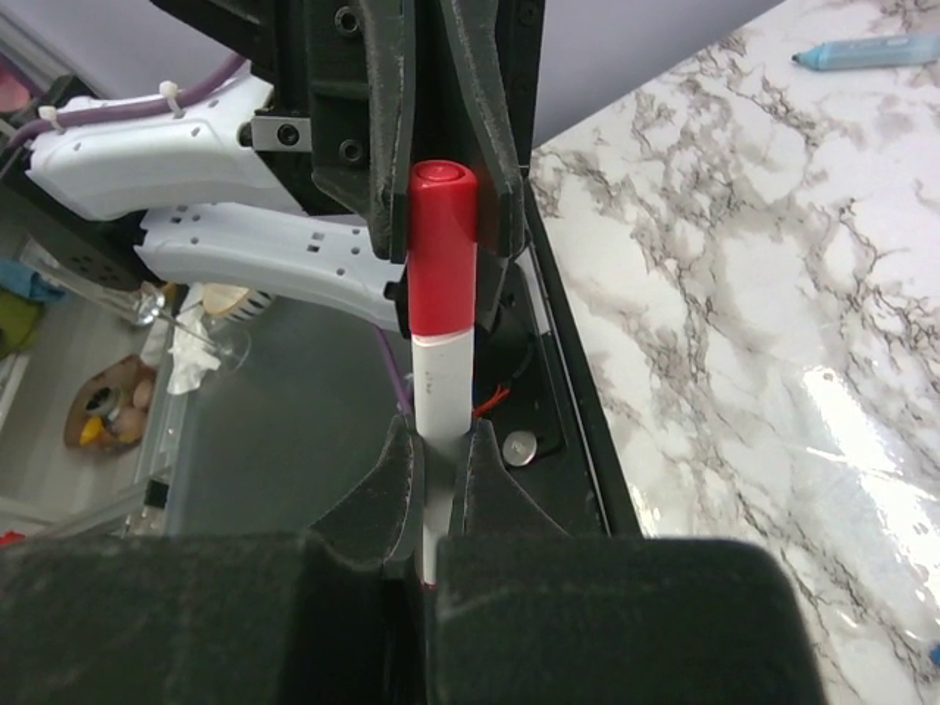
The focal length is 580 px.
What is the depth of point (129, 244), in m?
0.410
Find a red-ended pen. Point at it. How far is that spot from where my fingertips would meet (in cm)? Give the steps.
Where the fingertips would meet: pixel (450, 432), depth ≈ 14.9 cm
Red-ended pen: pixel (442, 191), depth ≈ 8.8 cm
Forward = object depth - fingertip depth = 8.8 - 14.9 = -6.1 cm
Right of the fingertips ≈ 0.1 cm
Down from the fingertips ≈ -4.5 cm
Distance = sqrt(forward^2 + right^2 + down^2) = sqrt((-6.1)^2 + 0.1^2 + (-4.5)^2) = 7.6 cm
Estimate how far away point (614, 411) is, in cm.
43.4
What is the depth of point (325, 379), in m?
0.629
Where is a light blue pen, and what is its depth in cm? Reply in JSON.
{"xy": [912, 50], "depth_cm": 43.1}
